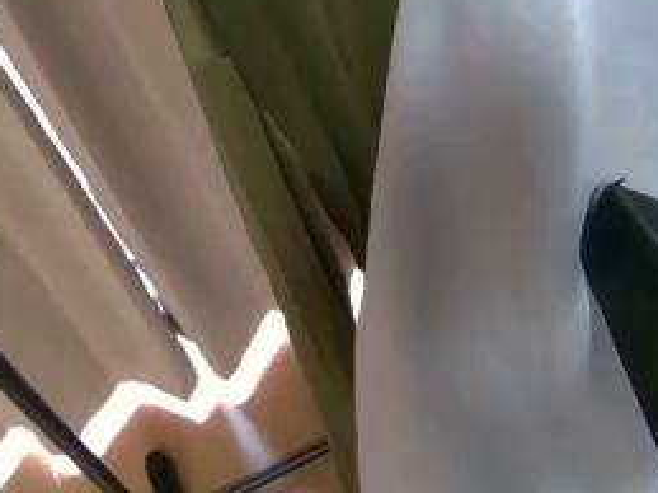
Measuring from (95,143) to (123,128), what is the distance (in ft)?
0.116

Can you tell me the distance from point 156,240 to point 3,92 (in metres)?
0.299

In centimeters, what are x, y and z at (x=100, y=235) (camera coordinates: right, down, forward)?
(-28.4, -1.4, 98.6)

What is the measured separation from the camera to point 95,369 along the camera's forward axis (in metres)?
1.160

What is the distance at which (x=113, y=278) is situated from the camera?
1.043m

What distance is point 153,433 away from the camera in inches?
49.03

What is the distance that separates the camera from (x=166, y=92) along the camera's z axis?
0.890 m

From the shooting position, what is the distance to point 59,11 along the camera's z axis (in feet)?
2.516

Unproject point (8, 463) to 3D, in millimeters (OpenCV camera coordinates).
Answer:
(-512, 347, 1246)

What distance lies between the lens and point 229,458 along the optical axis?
119.6cm

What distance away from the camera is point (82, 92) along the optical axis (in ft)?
2.749

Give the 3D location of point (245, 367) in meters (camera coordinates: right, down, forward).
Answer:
(-0.136, 0.189, 1.280)

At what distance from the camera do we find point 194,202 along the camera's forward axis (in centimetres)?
101.9

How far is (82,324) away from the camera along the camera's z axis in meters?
1.079
